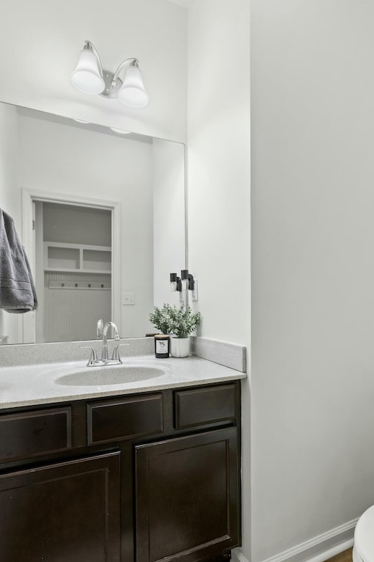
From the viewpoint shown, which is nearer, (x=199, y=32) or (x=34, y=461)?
(x=34, y=461)

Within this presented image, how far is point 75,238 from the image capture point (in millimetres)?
1816

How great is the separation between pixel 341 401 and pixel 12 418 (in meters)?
1.36

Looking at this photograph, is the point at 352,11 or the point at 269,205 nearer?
the point at 269,205

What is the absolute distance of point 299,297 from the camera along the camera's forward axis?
150 centimetres

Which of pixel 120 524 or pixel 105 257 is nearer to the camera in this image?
pixel 120 524

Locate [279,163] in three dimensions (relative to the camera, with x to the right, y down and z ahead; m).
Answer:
(0.38, -0.48, 1.49)

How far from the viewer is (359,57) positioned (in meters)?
1.73

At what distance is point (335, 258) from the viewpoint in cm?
160

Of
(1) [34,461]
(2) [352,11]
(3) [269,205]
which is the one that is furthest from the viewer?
(2) [352,11]

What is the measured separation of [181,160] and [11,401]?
1537 millimetres

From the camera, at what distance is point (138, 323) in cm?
192

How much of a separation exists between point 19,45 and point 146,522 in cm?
210

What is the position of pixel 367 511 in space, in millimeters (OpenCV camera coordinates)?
(607, 773, 1113)

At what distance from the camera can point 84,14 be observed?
1863 millimetres

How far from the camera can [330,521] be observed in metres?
1.52

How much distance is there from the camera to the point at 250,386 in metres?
1.39

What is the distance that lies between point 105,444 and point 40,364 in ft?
2.09

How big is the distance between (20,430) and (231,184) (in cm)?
124

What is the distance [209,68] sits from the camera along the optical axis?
1824 millimetres

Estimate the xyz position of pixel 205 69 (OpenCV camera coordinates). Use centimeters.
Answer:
(10, -107, 187)

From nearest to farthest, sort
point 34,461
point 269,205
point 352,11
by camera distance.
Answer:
point 34,461 → point 269,205 → point 352,11

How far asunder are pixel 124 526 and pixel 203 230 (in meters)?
1.32
